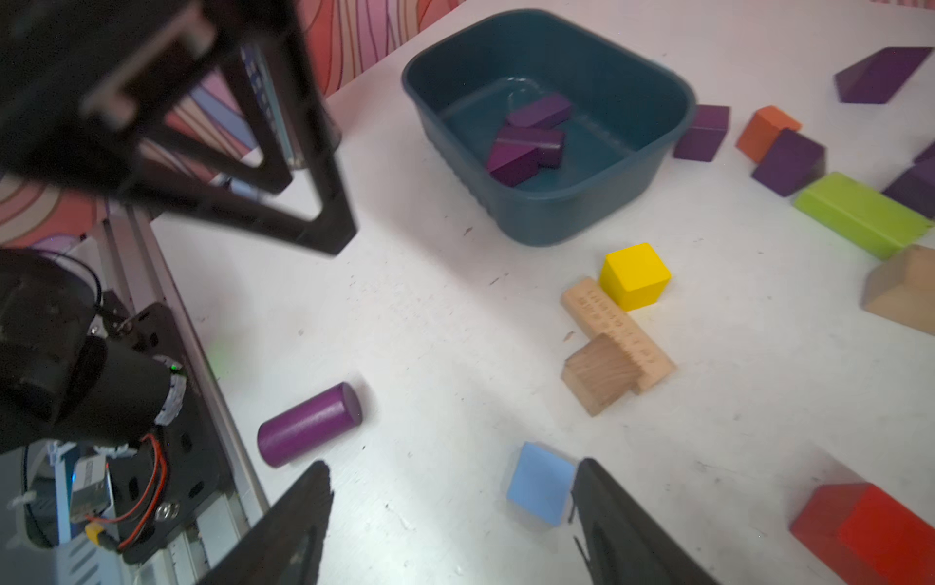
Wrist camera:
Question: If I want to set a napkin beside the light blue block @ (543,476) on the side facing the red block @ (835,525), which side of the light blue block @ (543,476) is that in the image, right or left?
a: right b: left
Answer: a

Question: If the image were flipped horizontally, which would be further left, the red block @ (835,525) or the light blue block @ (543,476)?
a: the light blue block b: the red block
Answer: b

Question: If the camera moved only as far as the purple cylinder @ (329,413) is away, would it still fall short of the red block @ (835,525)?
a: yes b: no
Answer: b

